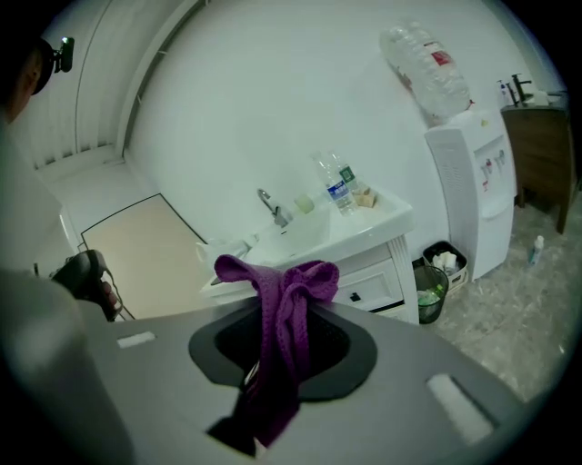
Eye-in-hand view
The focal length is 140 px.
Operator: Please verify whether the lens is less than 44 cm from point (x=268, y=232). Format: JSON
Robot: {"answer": false}
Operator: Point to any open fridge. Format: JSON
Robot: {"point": null}
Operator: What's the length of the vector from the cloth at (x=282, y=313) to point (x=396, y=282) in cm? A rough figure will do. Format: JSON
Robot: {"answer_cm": 48}
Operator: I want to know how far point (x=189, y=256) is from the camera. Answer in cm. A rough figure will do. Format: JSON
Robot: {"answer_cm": 104}
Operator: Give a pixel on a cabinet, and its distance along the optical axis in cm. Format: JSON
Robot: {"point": [363, 272], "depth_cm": 40}
